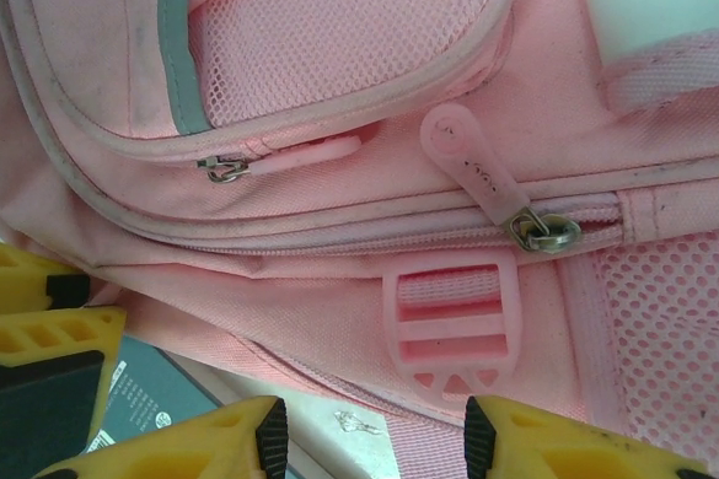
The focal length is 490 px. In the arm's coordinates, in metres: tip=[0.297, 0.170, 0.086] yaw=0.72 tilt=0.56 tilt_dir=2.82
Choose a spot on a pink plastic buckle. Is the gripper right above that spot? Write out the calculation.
Pink plastic buckle: pixel (447, 328)
Spot straight below the gripper: (413, 377)
Gap right in the picture: about 0.009 m
Gap up in the picture: about 0.013 m
Picture right, in the arm's axes = (cos(yaw), sin(yaw)) = (cos(0.72), sin(0.72)) = (0.752, 0.659)
Picture up, in the arm's axes = (-sin(yaw), cos(yaw)) = (-0.659, 0.752)
Move = gap right * picture right + gap up * picture up = 0.009 * (0.752, 0.659) + 0.013 * (-0.659, 0.752) = (-0.002, 0.016) m
Goal = tip + move = (0.297, 0.170) + (-0.002, 0.016) = (0.295, 0.186) m
Distance to move = sqrt((-0.002)^2 + 0.016^2) = 0.016 m
Lined up (within 0.02 m)? 0.016 < 0.02, so yes
